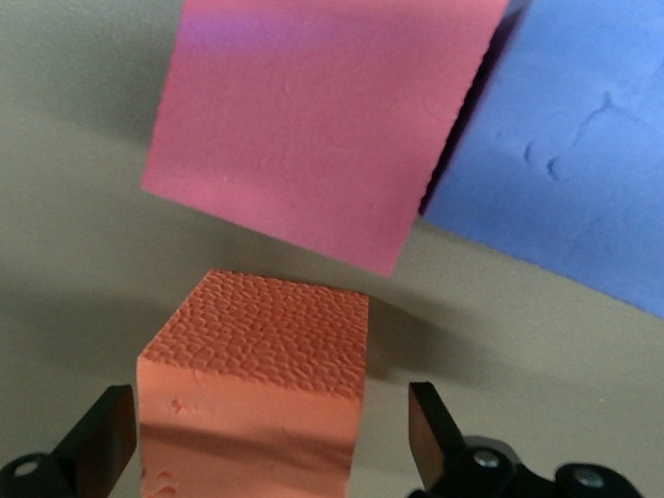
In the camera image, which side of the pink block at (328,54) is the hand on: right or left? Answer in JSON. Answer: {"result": "left"}
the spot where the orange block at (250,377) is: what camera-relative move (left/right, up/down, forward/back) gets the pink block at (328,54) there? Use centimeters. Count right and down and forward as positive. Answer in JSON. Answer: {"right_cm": -1.8, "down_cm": 7.1, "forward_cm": 2.8}
